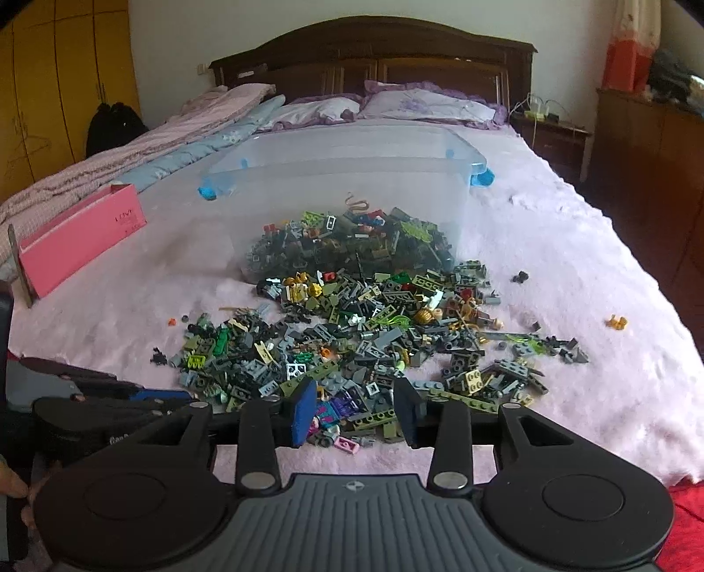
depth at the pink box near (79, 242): 43.7 centimeters
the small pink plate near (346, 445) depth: 20.9 centimeters
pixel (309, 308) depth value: 31.2 centimeters
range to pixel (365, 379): 24.8 centimeters
